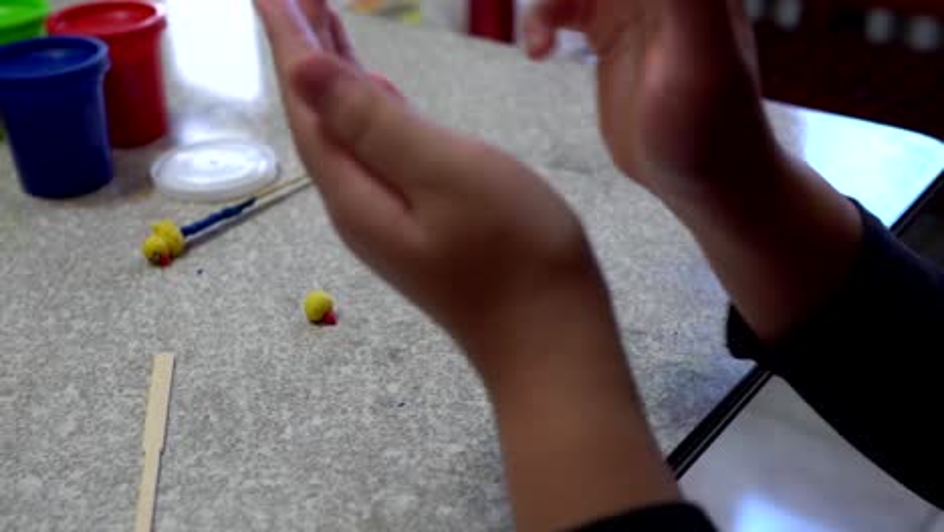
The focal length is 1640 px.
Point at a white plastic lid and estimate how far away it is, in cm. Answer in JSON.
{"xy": [214, 170], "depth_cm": 90.0}
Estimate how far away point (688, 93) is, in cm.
66.0
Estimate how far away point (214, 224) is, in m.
0.849
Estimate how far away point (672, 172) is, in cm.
68.1
